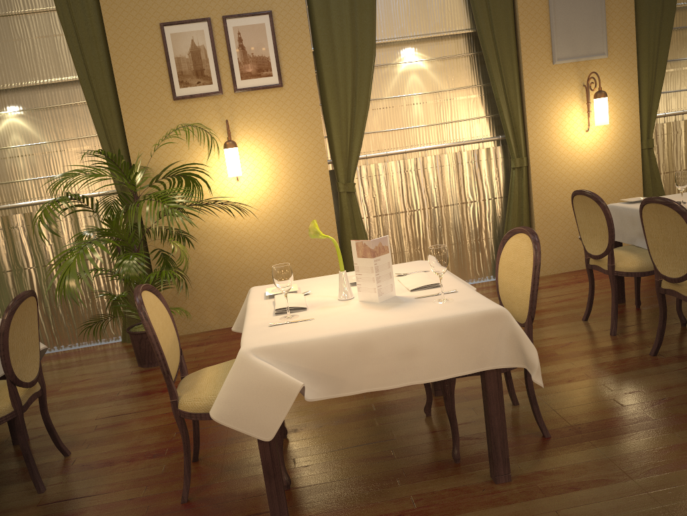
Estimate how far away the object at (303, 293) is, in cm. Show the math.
Endpoints: (275, 296), (310, 292)
True span ≈ 17.4 cm
Apparent span = √((310 − 275)² + (296 − 292)²) = 35 px
Focal length ≈ 590 px
Distance = focal length × true span ÷ apparent span = 590 × 17.4 ÷ 35 = 293.3 cm
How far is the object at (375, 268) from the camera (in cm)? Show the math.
Endpoints: (370, 240), (378, 302)
True span ≈ 27.1 cm
Apparent span = √((378 − 370)² + (302 − 240)²) = 63 px
Distance = focal length × true span ÷ apparent span = 590 × 27.1 ÷ 63 = 253.8 cm
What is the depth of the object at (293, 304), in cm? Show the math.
Endpoints: (274, 305), (306, 302)
True span ≈ 14.6 cm
Apparent span = √((306 − 274)² + (305 − 302)²) = 32 px
Distance = focal length × true span ÷ apparent span = 590 × 14.6 ÷ 32 = 269.2 cm
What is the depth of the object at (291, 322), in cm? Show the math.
Endpoints: (269, 325), (312, 318)
True span ≈ 18.0 cm
Apparent span = √((312 − 269)² + (325 − 318)²) = 44 px
Distance = focal length × true span ÷ apparent span = 590 × 18.0 ÷ 44 = 241.4 cm
